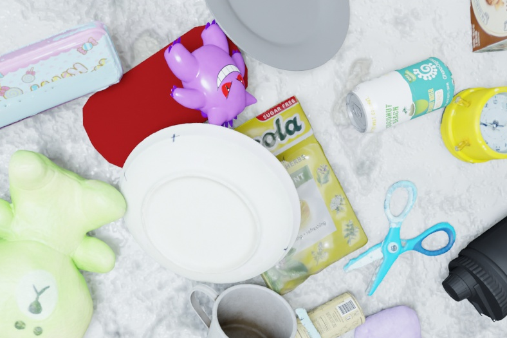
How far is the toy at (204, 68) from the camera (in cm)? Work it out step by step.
Opposite edges: (167, 47), (232, 125)
Real size: about 9.6 cm
Apparent size = sqrt((232 - 167)^2 + (125 - 47)^2) = 102 px
Focal length: about 590 px
Distance from the camera = focal length * real size / apparent size = 590 * 9.6 / 102 = 55.5 cm
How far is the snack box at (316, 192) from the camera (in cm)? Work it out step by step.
Opposite edges: (244, 122), (319, 272)
Real size: about 17.6 cm
Apparent size = sqrt((319 - 244)^2 + (272 - 122)^2) = 168 px
Distance from the camera = focal length * real size / apparent size = 590 * 17.6 / 168 = 61.8 cm
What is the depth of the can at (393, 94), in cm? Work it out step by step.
Opposite edges: (348, 115), (452, 77)
Real size: about 11.6 cm
Apparent size = sqrt((452 - 348)^2 + (115 - 77)^2) = 111 px
Distance from the camera = focal length * real size / apparent size = 590 * 11.6 / 111 = 61.7 cm
